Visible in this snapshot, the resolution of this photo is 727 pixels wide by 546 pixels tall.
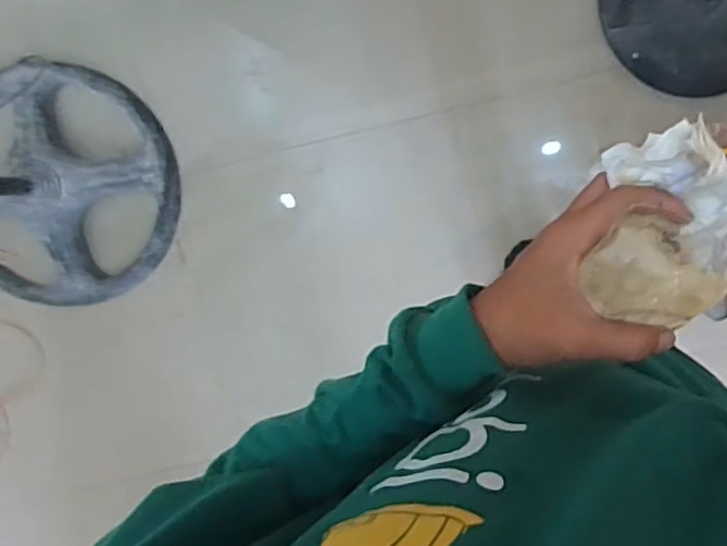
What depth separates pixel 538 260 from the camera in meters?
0.383

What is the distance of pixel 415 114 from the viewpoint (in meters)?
1.508

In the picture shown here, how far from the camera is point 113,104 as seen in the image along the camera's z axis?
5.115 feet

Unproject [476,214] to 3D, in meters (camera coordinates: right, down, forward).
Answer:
(0.250, -0.125, 1.498)

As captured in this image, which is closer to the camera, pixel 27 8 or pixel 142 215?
pixel 142 215

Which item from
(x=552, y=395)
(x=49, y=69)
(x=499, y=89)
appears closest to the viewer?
(x=552, y=395)

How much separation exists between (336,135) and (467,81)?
31.2cm

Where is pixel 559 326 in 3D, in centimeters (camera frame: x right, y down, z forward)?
(10.9, 3.0, 37.4)

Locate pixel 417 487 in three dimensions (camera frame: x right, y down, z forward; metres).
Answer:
(0.025, 0.096, 0.310)

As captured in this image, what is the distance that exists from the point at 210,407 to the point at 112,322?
0.278 m

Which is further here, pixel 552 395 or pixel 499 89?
pixel 499 89

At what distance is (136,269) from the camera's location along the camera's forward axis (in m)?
1.608

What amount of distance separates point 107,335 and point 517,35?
1096 mm

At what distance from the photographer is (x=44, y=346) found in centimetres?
169.2

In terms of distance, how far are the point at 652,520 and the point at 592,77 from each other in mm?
1238

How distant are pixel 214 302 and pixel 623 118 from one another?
3.181 feet

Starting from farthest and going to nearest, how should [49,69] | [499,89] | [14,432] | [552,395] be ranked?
[14,432] → [49,69] → [499,89] → [552,395]

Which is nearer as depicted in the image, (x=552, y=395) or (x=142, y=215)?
(x=552, y=395)

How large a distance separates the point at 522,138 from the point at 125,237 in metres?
0.848

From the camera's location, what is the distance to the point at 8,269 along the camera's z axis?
1646mm

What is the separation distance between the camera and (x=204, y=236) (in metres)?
1.602

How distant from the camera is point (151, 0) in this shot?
148.8cm

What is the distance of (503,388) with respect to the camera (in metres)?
0.411
